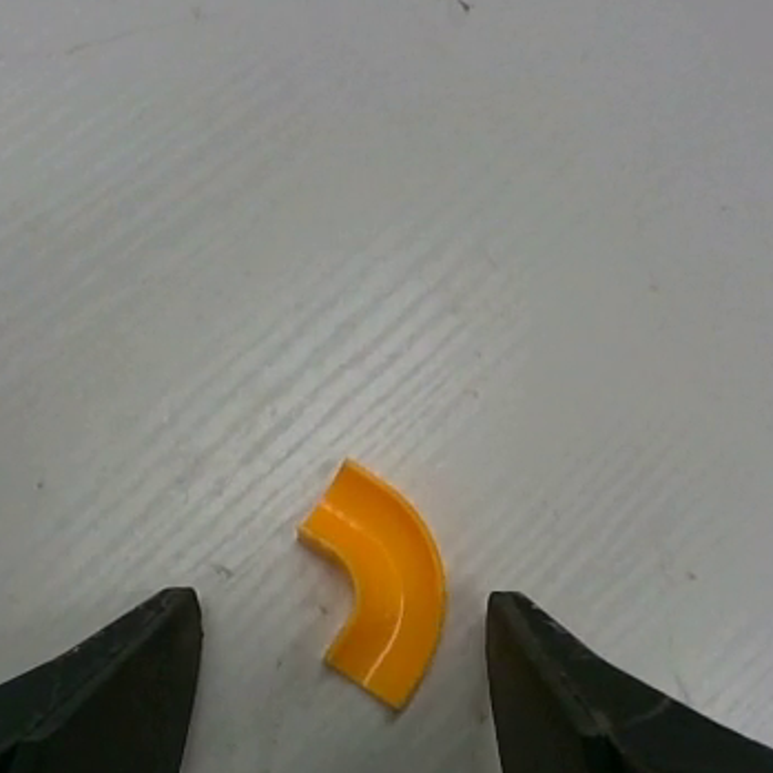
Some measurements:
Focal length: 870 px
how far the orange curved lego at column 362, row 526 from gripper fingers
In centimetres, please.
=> 1.5 centimetres.
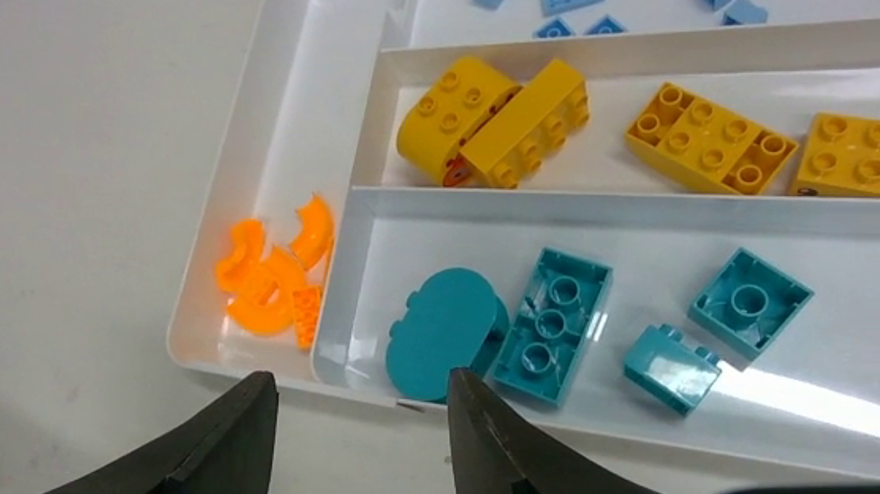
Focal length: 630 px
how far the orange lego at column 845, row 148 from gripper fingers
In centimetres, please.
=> 23.1 centimetres.
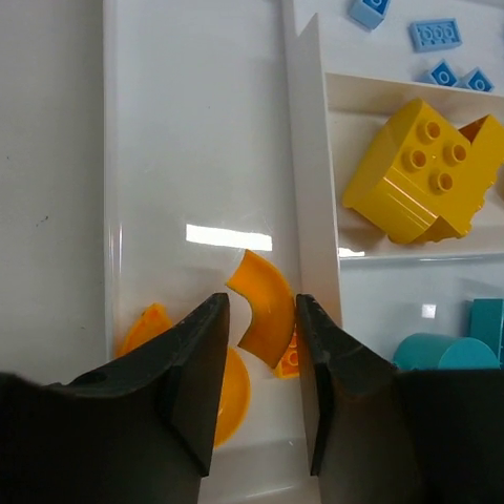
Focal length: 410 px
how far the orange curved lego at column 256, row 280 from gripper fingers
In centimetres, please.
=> 0.9 centimetres.
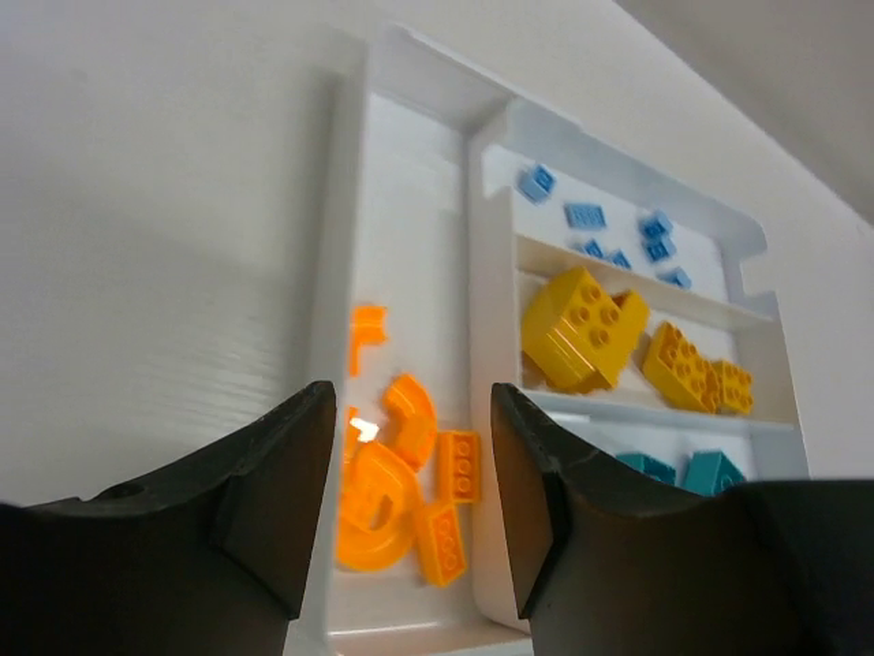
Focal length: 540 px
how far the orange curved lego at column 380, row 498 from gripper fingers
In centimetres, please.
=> 9.0 centimetres.
